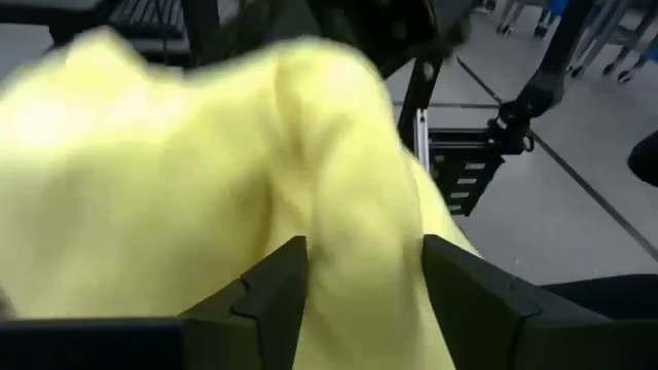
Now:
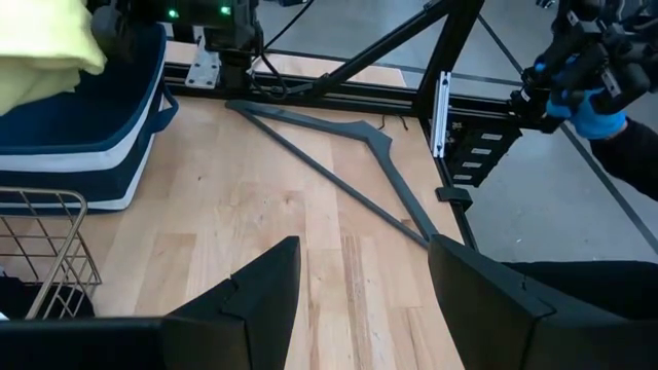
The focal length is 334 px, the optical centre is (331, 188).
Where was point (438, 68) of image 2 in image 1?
[413, 106]
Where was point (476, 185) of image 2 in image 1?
[467, 214]
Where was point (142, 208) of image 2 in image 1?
hidden
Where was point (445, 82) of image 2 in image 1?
[422, 119]
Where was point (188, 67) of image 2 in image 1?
hidden
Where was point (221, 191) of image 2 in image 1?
hidden
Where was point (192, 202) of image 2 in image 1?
hidden
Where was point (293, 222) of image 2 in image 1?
hidden
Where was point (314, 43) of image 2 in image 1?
hidden
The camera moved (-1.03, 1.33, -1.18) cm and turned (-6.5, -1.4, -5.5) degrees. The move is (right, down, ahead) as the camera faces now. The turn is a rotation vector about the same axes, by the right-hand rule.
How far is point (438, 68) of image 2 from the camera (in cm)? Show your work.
Same point in image 1: (413, 106)
Lens distortion: small
Without the rotation = (413, 106) rotated by (6.5, 1.4, 5.5) degrees = (434, 73)
Parallax in y = 73 - 68 = 5 px, too small to triangulate
Depth by eye ≈ 59.0 cm
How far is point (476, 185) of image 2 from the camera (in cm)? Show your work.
Same point in image 1: (467, 214)
Lens distortion: small
Without the rotation = (467, 214) rotated by (6.5, 1.4, 5.5) degrees = (475, 190)
Parallax in y = 190 - 185 = 5 px, too small to triangulate
Depth by eye ≈ 81.5 cm
